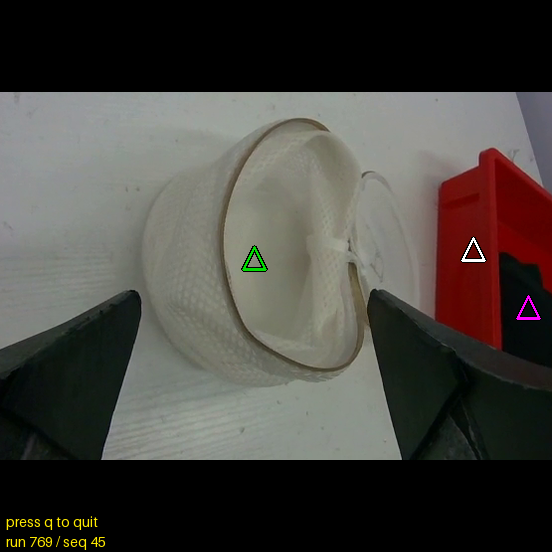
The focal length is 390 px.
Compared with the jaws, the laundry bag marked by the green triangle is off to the left.
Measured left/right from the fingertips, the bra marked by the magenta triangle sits 30.1 centimeters to the right.
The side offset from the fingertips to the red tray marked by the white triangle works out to 21.9 centimeters to the right.
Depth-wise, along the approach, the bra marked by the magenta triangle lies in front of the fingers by 15.2 centimeters.
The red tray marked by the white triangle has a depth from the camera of 41.7 centimeters.
